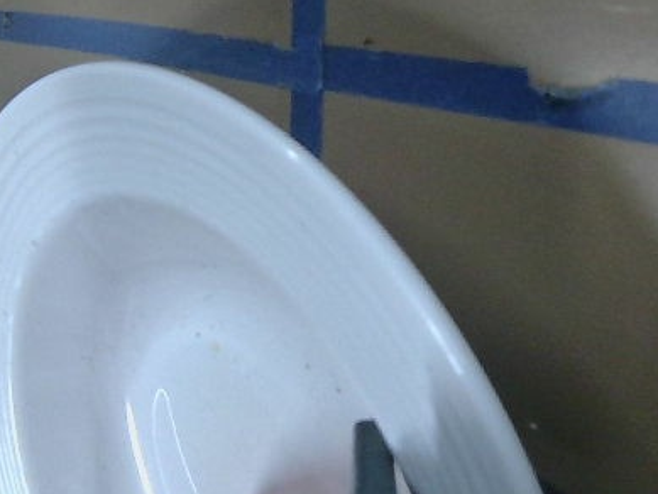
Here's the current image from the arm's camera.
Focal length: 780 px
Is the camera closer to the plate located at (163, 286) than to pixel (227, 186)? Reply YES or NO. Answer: NO
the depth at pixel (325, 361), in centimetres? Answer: about 17cm
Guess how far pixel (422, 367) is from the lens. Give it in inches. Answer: about 5in
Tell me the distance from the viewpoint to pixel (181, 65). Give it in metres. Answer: about 0.20m
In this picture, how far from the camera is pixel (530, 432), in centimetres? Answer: about 15cm
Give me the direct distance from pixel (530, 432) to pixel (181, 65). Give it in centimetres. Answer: about 12cm
